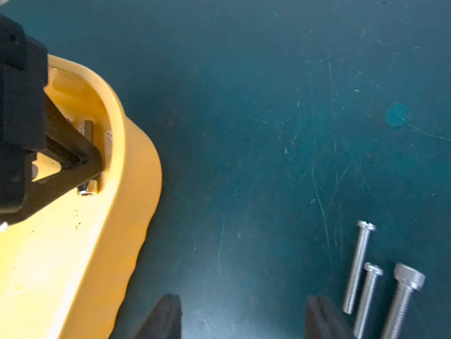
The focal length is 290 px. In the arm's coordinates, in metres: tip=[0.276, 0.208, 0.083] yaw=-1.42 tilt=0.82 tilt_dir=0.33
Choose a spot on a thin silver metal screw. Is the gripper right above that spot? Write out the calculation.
Thin silver metal screw: at (374, 271)
Going straight down, the gripper lands at: (255, 295)
Gap right in the picture ≈ 0.062 m
Gap up in the picture ≈ 0.013 m
Picture right, in the arm's axes = (cos(yaw), sin(yaw)) = (cos(-1.42), sin(-1.42)) = (0.150, -0.989)
Picture up, in the arm's axes = (-sin(yaw), cos(yaw)) = (0.989, 0.150)
Move = gap right × picture right + gap up × picture up = 0.062 × (0.150, -0.989) + 0.013 × (0.989, 0.150) = (0.022, -0.059) m
New position = tip + move = (0.276, 0.208) + (0.022, -0.059) = (0.298, 0.149) m
Length of the move = √(0.022² + (-0.059)²) = 0.063 m
Lined up (within 0.02 m)? 0.063 ≥ 0.02, so no
